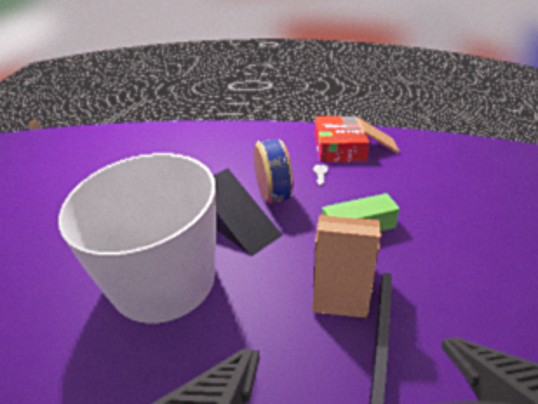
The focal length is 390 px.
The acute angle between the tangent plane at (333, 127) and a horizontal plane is 0°.
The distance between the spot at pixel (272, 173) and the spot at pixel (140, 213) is 17.3 centimeters.
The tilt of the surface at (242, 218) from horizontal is 29°.
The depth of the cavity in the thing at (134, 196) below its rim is 11.5 centimeters.
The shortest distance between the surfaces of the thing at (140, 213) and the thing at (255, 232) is 2.9 centimeters.
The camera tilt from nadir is 53°.
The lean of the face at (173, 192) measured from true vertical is 8°.
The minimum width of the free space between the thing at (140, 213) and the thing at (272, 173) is 9.6 centimeters.
